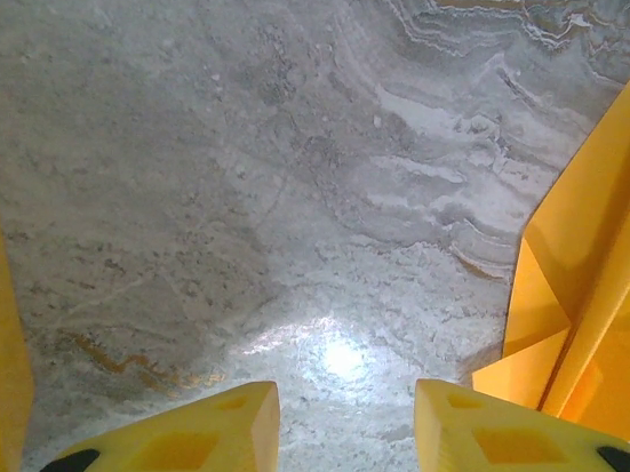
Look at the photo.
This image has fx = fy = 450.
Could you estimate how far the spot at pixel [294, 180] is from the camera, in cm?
11

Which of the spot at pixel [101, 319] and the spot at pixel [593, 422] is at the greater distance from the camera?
spot at pixel [593, 422]

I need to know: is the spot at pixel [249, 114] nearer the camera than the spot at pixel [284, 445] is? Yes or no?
yes

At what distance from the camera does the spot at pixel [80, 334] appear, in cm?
9

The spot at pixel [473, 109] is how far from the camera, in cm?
13

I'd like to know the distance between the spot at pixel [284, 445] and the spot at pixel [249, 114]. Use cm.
8

